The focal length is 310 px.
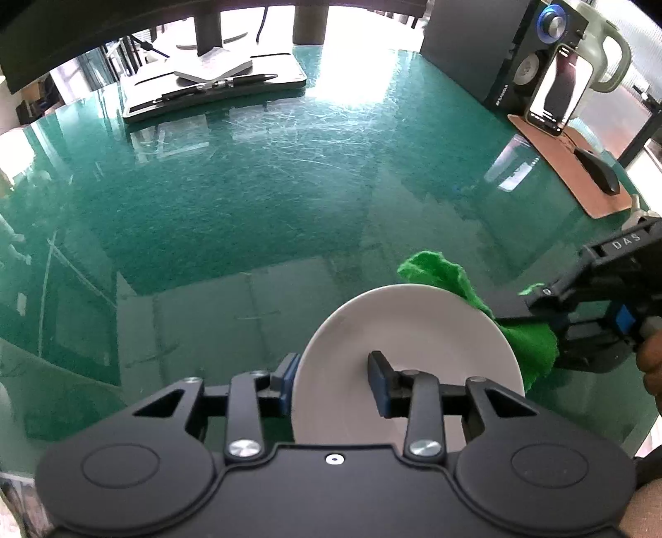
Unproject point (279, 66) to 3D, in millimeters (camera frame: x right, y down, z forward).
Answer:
(-72, -278, 311)

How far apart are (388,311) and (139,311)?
0.511 ft

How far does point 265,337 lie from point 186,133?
22.2cm

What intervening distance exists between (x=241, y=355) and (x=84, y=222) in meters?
0.188

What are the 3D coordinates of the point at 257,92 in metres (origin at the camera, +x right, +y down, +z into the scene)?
(-0.089, -0.220, 0.292)

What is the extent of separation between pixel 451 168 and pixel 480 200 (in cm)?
4.5

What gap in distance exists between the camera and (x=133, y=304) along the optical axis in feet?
0.565

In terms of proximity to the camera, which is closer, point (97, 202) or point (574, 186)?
point (97, 202)

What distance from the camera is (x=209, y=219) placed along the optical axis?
20.9 cm

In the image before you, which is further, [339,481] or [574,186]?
[574,186]

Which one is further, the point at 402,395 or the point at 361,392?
the point at 361,392

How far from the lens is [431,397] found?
0.083m

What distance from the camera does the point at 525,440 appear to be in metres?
0.056

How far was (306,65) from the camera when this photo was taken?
0.343 metres

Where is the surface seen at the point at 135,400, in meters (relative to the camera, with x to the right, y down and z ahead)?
(-0.120, 0.068, 0.146)

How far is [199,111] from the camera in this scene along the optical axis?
270 mm

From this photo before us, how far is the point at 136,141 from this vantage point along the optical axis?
0.242m

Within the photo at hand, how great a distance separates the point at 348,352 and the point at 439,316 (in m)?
0.046

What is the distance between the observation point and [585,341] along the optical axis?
14.9 centimetres

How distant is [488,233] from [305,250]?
15.7 centimetres

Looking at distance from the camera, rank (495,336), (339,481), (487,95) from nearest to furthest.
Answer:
(339,481) < (495,336) < (487,95)

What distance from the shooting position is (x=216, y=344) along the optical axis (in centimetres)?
17.0

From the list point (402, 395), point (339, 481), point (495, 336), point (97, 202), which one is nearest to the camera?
point (339, 481)
